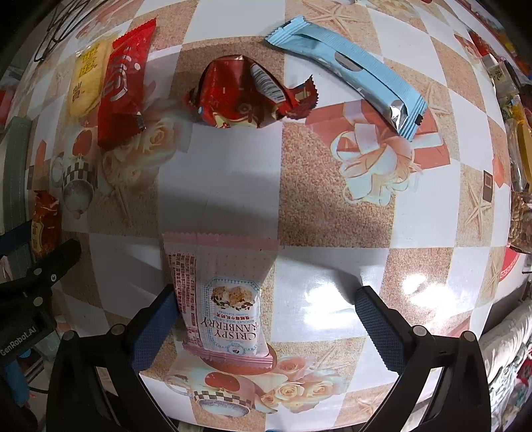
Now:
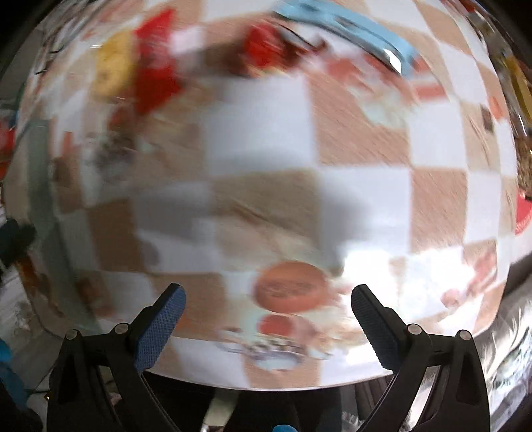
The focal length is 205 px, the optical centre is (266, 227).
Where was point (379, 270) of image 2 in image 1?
[334, 348]
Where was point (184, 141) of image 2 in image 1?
[139, 189]
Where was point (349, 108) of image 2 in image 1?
[330, 175]
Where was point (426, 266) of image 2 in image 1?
hidden
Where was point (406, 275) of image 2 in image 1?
[364, 352]
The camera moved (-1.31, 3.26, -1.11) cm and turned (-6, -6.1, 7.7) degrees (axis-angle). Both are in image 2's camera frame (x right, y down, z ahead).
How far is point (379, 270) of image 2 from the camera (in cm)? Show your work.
Match in image 1: (334, 348)
Lens distortion: too large to triangulate
Estimated depth ≈ 13.3 cm
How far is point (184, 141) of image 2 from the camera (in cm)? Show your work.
Match in image 1: (139, 189)
Lens distortion: too large to triangulate
Estimated depth ≈ 11.8 cm
